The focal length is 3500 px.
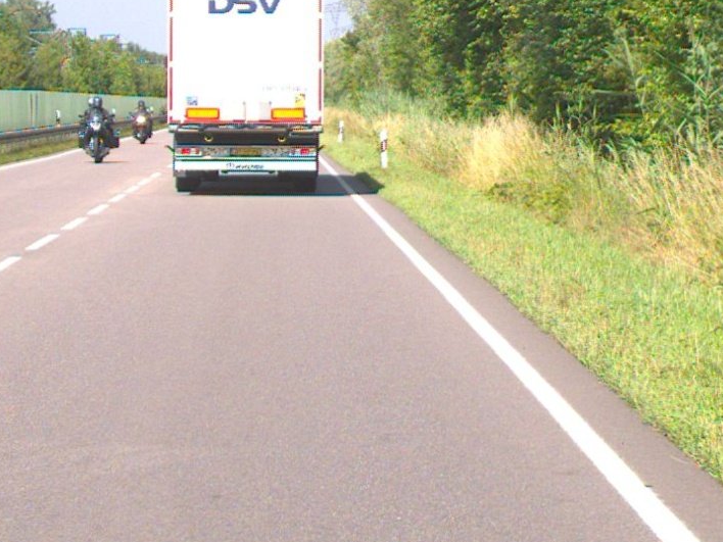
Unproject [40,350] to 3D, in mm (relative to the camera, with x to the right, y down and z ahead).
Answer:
(-1924, 472, 20996)

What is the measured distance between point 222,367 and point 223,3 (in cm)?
3722

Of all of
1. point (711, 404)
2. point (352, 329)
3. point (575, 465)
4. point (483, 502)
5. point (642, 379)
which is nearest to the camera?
point (483, 502)

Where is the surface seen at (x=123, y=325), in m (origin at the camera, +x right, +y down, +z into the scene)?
(-1.59, 0.36, 23.36)

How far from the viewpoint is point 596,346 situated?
21.4 meters

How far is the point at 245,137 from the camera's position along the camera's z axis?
56.9 meters

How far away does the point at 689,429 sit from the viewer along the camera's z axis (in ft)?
52.9

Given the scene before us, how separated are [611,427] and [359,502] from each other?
342 cm

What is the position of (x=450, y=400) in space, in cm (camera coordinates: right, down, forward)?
(45, 65, 1771)

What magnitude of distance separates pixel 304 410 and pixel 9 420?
1459mm

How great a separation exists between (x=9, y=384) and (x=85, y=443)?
10.8ft

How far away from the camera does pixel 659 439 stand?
15.8 metres

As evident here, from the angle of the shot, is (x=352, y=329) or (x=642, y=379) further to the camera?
(x=352, y=329)

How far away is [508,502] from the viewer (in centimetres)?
1331

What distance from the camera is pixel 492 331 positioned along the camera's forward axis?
23118 mm

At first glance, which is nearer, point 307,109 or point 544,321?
point 544,321

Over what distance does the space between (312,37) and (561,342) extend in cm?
3487

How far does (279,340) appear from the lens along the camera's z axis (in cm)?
2201

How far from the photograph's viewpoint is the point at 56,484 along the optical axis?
1393 centimetres

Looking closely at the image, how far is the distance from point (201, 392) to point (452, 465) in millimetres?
3577

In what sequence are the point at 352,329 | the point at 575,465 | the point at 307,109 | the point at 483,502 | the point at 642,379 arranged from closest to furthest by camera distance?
1. the point at 483,502
2. the point at 575,465
3. the point at 642,379
4. the point at 352,329
5. the point at 307,109

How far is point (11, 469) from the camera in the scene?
1440 cm

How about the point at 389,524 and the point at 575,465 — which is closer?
the point at 389,524
